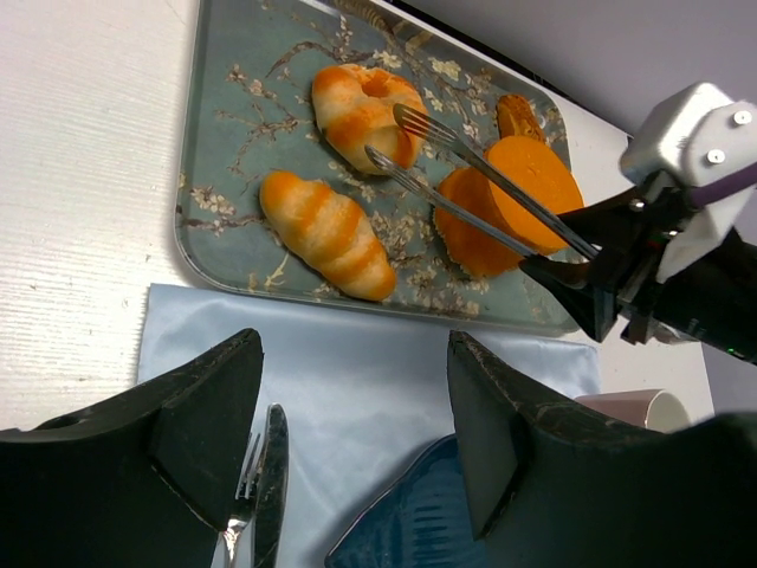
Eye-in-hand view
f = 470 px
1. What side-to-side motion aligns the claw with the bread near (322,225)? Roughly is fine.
It's 31 mm to the left.
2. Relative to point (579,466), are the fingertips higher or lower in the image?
The fingertips are higher in the image.
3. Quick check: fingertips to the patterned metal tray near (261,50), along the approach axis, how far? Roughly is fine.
318 mm forward.
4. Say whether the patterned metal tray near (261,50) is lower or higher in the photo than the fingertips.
In the photo, the patterned metal tray near (261,50) appears higher than the fingertips.
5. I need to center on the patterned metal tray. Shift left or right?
Easy: left.
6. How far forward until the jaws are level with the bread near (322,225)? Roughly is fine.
Roughly 170 mm ahead of the tips.
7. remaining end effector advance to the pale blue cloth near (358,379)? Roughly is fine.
Around 96 mm to go.
